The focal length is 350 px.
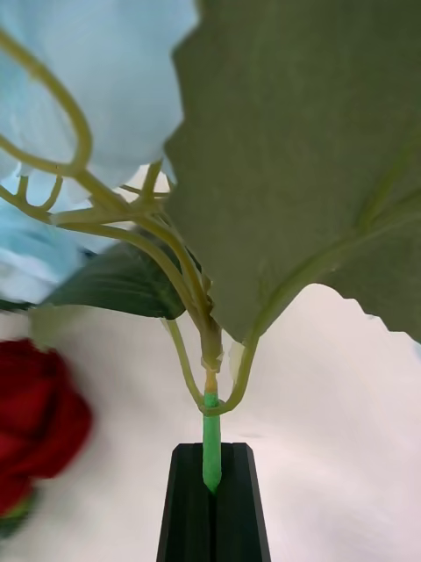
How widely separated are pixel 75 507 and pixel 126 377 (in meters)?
0.092

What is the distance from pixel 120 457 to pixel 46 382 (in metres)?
0.070

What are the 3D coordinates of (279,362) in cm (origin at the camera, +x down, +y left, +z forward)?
(4.3, -3.9, 18.4)

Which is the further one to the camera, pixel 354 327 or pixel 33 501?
pixel 33 501

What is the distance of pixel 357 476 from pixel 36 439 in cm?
16.4

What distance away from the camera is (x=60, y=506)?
21.7 centimetres

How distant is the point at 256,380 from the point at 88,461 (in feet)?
0.390

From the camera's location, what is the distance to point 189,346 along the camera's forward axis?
0.198 m

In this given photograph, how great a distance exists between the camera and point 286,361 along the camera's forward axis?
183mm

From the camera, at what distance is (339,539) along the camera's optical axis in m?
0.174

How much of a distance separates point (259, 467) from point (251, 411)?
0.030 meters

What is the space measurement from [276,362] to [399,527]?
9.8cm

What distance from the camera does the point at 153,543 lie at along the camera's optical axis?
7.88 inches

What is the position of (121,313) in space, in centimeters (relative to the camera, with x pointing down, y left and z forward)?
(1.9, 5.1, 20.9)

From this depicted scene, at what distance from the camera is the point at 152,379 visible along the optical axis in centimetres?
20.2

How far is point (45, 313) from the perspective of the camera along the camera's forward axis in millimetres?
222

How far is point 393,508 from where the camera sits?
0.552 feet

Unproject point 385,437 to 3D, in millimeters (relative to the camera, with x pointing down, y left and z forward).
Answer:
(77, -89, 170)

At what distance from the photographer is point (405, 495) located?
0.548ft

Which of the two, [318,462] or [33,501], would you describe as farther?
[33,501]
